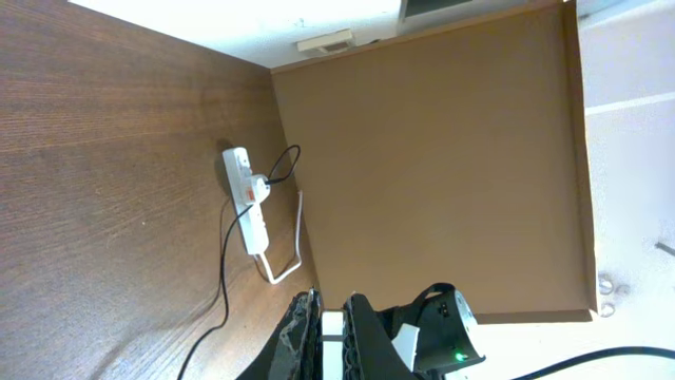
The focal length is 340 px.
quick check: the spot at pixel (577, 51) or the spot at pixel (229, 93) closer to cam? The spot at pixel (229, 93).
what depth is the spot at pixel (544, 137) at 89.2 cm, roughly.
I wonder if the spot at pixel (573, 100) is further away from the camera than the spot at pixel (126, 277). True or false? true
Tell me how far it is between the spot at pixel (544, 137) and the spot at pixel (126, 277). approx 96.1 cm
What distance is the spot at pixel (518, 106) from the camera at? It's about 88.9 cm away.
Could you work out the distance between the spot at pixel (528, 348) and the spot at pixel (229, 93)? Just about 309.8 cm.
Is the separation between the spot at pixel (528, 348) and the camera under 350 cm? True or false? true
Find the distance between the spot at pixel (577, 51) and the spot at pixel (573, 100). That's roughly 11.7 cm.
